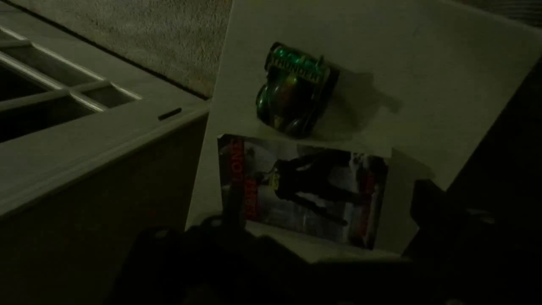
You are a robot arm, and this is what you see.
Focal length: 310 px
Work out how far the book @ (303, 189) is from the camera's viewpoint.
The estimated depth of the book @ (303, 189) from the camera is 0.317 meters.
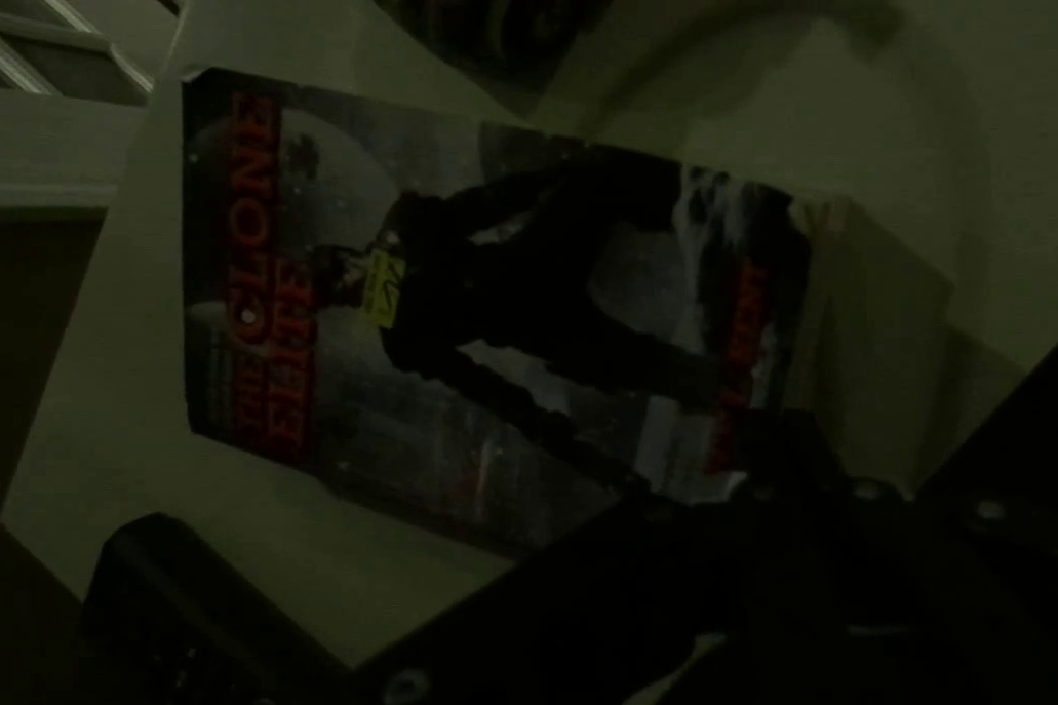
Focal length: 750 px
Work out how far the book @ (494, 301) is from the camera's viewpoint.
The estimated depth of the book @ (494, 301) from the camera is 0.178 meters.
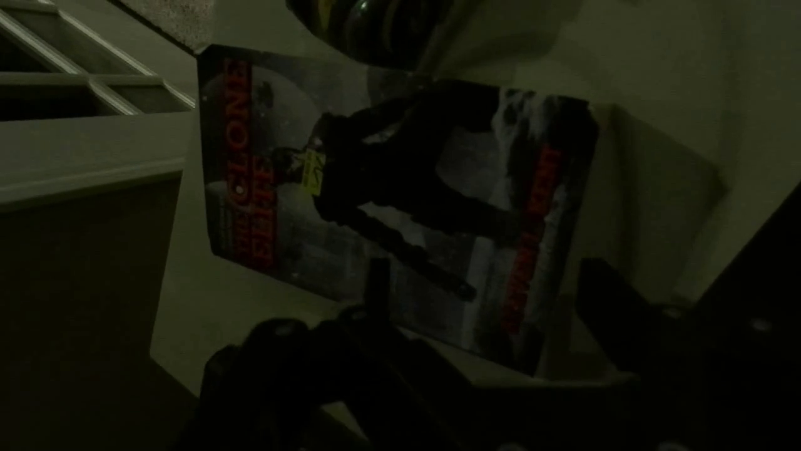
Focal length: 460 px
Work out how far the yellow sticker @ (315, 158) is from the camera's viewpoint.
The estimated depth of the yellow sticker @ (315, 158) from the camera is 0.195 meters.
